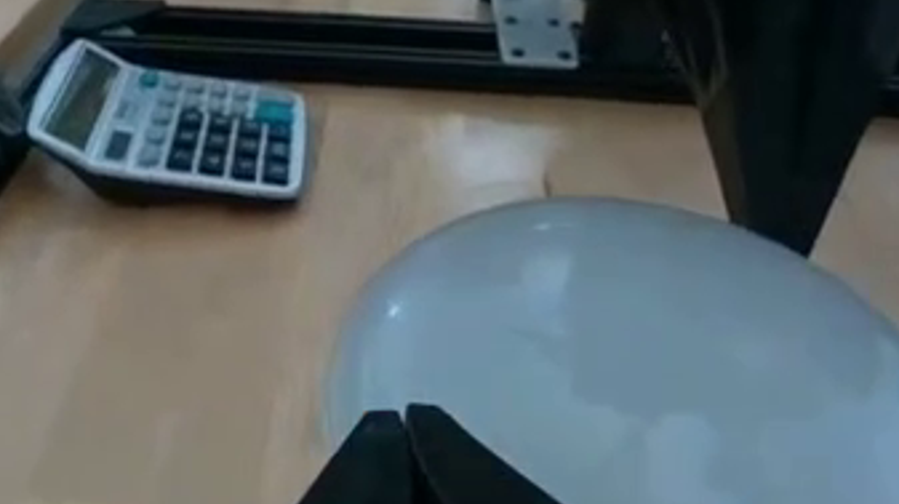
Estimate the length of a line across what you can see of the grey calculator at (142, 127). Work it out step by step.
True span ≈ 14.8 cm
Opposite edges: (31, 101), (309, 168)
Apparent span = sqrt((309 - 31)^2 + (168 - 101)^2) = 286 px
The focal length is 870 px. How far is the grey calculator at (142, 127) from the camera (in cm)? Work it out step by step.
Depth = focal length * true span / apparent span = 870 * 14.8 / 286 = 45.0 cm
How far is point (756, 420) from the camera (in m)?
0.122
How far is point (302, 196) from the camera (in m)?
0.468
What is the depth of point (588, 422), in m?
0.122
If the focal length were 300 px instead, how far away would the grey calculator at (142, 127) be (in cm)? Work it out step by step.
Depth = focal length * true span / apparent span = 300 * 14.8 / 286 = 15.5 cm
